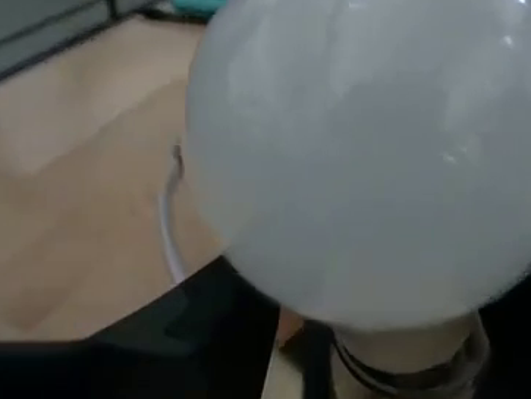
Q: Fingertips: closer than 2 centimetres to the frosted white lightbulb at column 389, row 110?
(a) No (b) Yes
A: (a) No
